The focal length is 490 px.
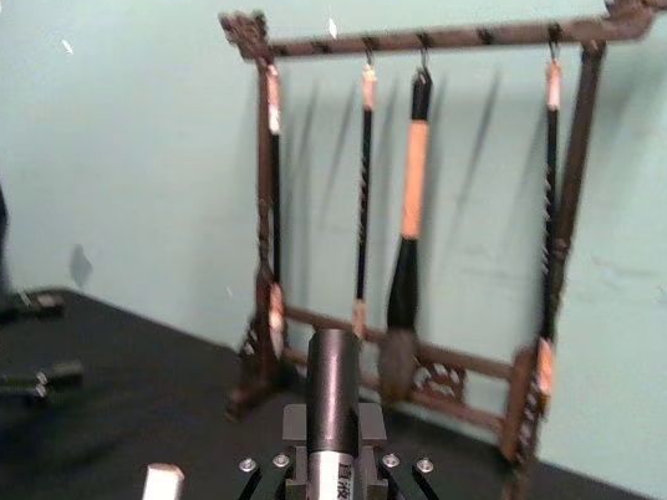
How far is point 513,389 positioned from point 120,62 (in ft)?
1.907

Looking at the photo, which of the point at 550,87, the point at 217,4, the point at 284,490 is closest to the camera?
the point at 284,490

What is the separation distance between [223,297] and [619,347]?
0.416 meters

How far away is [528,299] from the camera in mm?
400

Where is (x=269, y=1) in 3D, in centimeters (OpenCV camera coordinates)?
(-6.2, -24.0, 47.5)

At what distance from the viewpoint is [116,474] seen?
0.387 m

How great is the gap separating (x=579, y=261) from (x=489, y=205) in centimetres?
7.8

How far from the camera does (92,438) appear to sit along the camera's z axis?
1.417 feet

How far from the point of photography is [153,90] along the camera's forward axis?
58.8 centimetres

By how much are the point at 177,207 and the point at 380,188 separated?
28.7cm

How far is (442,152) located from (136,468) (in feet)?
1.206

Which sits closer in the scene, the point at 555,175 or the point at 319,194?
the point at 555,175

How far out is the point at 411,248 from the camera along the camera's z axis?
0.364 meters

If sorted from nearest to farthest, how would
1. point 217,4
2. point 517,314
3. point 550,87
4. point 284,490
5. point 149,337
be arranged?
point 284,490 → point 550,87 → point 517,314 → point 217,4 → point 149,337

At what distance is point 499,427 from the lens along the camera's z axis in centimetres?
37.5

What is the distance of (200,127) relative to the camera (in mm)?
560

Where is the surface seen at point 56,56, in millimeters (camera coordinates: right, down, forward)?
(-390, -273, 675)

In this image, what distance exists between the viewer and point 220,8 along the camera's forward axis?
0.507 meters

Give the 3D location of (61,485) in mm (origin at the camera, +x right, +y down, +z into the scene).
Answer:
(-217, 189, 373)

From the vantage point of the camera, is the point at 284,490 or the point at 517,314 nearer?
the point at 284,490

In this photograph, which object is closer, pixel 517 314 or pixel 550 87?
pixel 550 87

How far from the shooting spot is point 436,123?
0.410m

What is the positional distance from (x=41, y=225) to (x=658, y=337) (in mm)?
859
